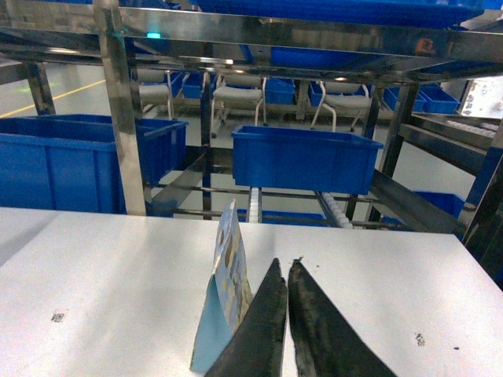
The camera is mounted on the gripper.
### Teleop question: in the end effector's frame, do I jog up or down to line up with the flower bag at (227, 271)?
Down

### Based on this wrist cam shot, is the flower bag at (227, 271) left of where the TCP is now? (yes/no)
Yes

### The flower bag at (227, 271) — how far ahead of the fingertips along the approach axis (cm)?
About 15.7 cm

